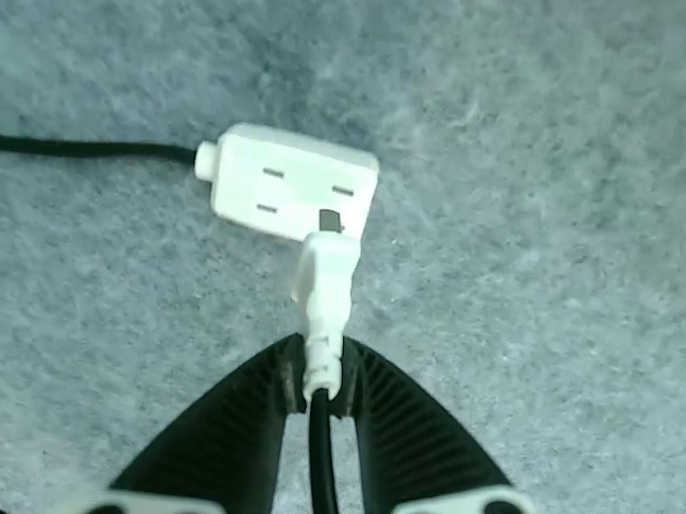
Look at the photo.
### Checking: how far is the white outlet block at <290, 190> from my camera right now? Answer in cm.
15.3 cm.

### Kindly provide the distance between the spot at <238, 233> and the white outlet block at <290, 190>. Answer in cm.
3.6 cm.

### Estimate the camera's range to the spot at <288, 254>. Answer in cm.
18.1 cm.

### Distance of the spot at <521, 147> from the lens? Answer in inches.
6.3 in.

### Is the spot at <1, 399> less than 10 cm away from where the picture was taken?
No.

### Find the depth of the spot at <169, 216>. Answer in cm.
17.8 cm.

